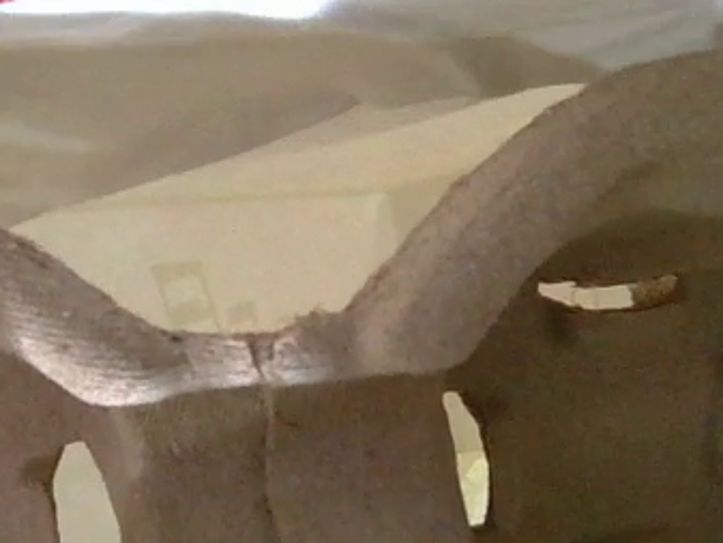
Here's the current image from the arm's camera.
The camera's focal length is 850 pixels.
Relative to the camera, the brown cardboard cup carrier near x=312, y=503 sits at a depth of 2.7 in.
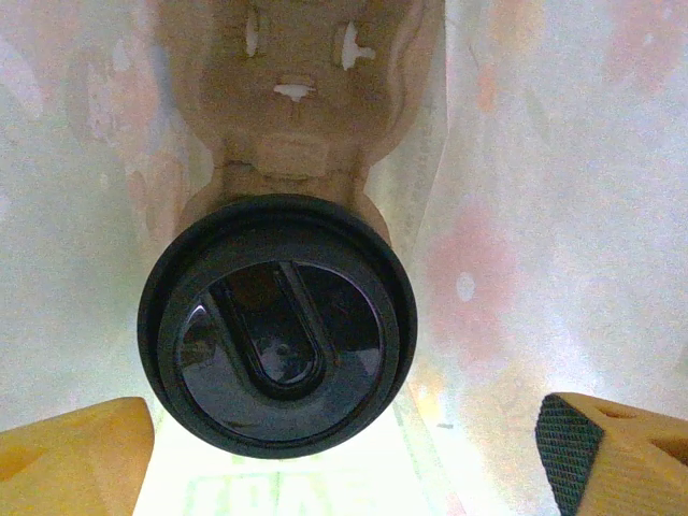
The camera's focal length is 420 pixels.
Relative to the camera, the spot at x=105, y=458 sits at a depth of 3.0 in.
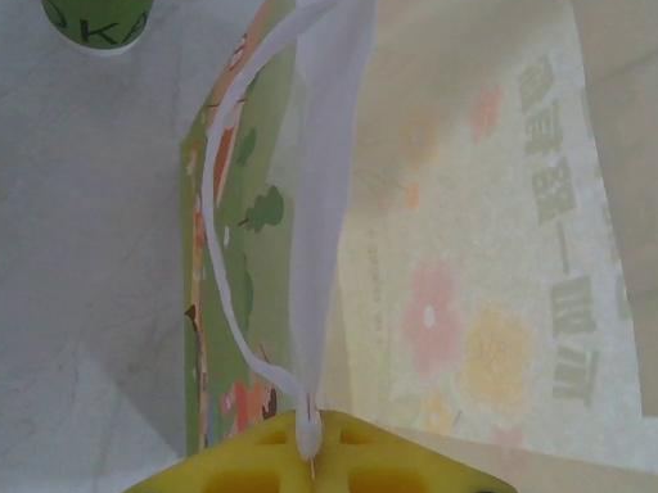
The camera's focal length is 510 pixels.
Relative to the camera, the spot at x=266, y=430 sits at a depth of 3.2 in.
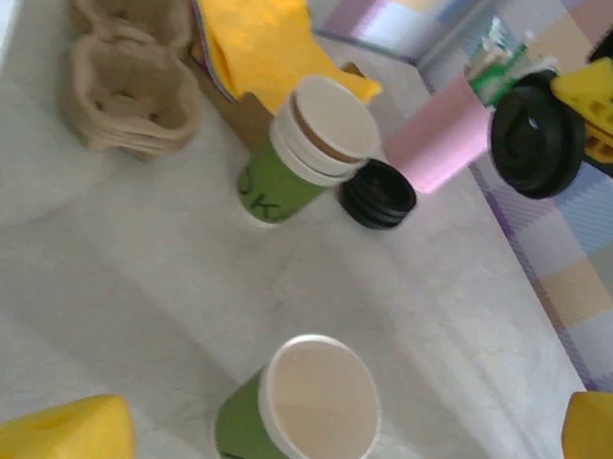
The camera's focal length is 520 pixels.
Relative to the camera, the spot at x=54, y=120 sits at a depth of 17.9 in.
